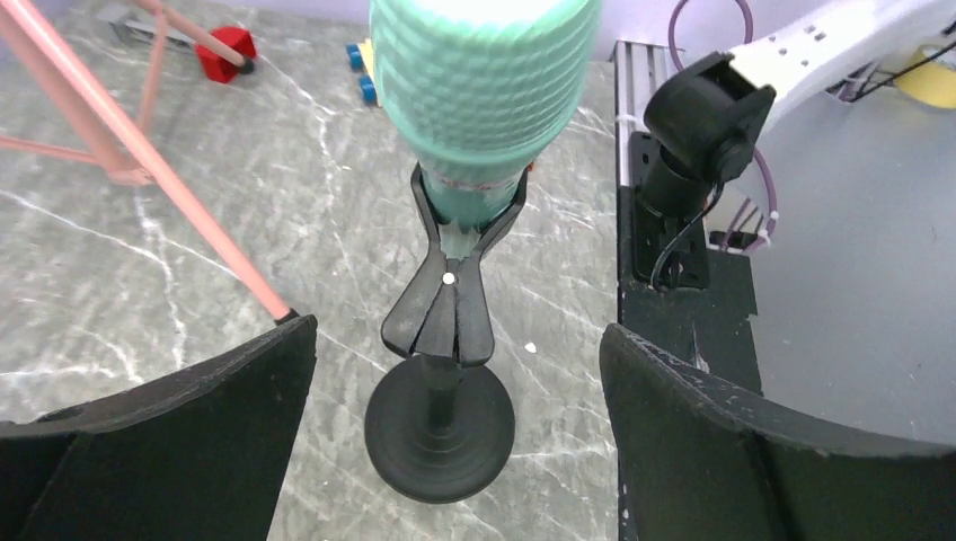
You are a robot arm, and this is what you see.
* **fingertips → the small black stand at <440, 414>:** 8.0 inches.
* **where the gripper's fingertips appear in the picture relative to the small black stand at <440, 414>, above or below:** Above.
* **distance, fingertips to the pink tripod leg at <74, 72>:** 11.7 inches.
